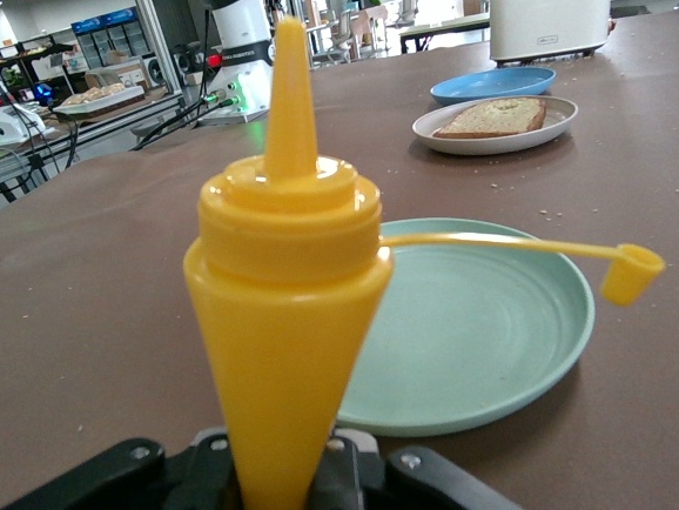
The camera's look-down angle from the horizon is 29 degrees.
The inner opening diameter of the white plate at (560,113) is 17.9 cm.
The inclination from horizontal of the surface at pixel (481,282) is 6 degrees.
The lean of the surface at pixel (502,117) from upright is 89 degrees.
